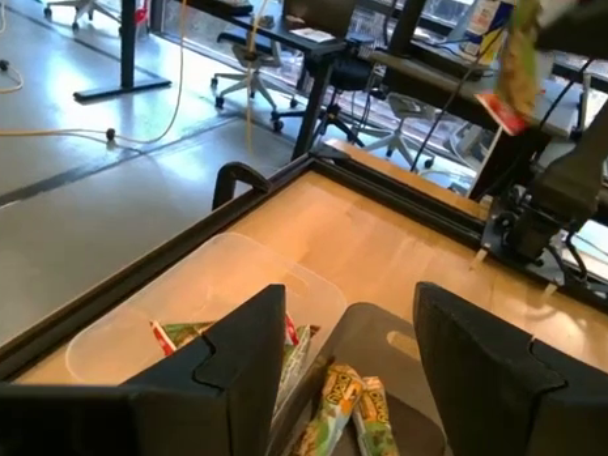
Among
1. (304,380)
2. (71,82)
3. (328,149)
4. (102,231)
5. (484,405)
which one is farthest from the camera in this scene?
(71,82)

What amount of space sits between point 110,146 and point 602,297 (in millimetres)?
2237

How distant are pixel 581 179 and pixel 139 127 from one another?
7.864ft

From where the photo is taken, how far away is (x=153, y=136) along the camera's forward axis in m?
2.42

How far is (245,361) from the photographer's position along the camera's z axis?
0.07 m

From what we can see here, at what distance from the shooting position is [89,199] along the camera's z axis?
184.1 centimetres

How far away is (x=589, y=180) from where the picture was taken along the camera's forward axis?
21.93 inches

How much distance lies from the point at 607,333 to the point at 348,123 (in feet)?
8.35

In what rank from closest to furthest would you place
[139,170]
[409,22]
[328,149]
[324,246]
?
[324,246] → [328,149] → [409,22] → [139,170]

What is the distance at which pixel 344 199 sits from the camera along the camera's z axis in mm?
685

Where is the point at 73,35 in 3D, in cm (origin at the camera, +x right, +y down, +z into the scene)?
(-184.4, -153.9, 333.4)

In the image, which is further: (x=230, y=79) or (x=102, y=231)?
(x=230, y=79)

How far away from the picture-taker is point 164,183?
6.819 ft

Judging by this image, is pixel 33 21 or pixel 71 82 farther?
pixel 33 21

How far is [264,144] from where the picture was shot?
8.955 ft

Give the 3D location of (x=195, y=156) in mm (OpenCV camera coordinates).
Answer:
(-611, -404, 2370)

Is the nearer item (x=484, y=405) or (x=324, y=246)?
(x=484, y=405)

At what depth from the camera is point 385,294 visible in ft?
1.72

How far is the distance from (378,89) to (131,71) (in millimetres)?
2324

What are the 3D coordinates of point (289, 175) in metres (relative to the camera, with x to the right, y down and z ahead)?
(-0.023, -0.083, 0.673)

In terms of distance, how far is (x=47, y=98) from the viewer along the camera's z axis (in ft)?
8.04

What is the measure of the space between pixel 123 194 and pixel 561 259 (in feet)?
5.88
